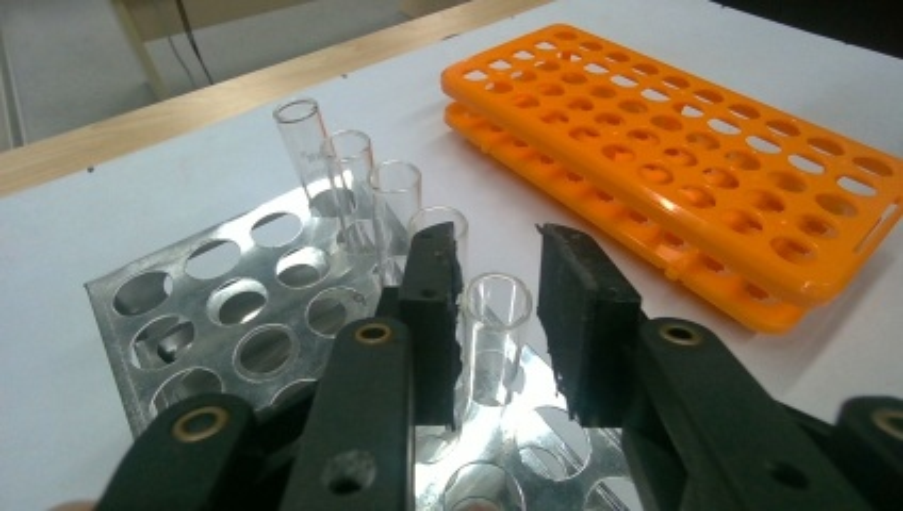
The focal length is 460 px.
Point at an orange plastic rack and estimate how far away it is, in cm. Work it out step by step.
Location: (750, 201)
Edge pixels: (443, 86), (862, 259)
Apparent size = sqrt((862 - 443)**2 + (259 - 86)**2) = 453 px
True size ~ 23.4 cm
Depth = focal length * true size / apparent size = 460 * 23.4 / 453 = 23.8 cm
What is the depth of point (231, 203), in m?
0.29
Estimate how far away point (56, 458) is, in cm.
18.4
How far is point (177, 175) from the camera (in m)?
0.31
